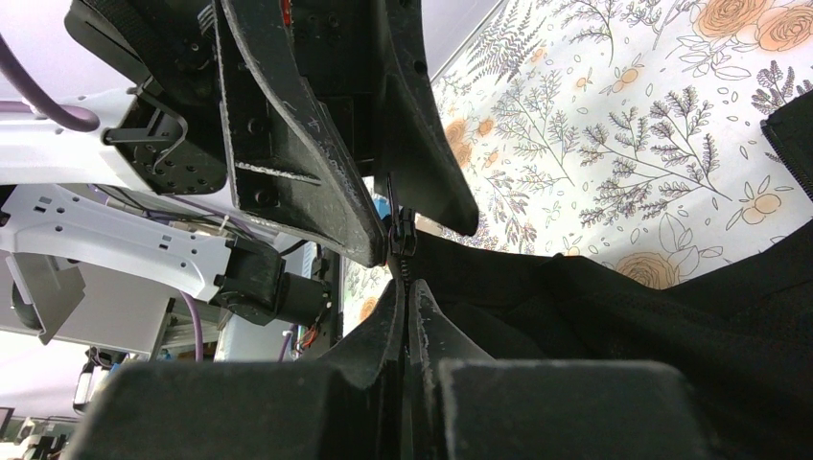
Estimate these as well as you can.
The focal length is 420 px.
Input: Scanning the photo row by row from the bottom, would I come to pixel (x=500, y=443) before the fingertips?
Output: Yes
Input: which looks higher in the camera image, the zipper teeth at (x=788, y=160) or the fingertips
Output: The zipper teeth at (x=788, y=160)
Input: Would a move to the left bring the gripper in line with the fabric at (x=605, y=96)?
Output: No
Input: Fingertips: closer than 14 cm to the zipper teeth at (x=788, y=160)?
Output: No
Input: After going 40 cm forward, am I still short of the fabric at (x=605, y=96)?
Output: No
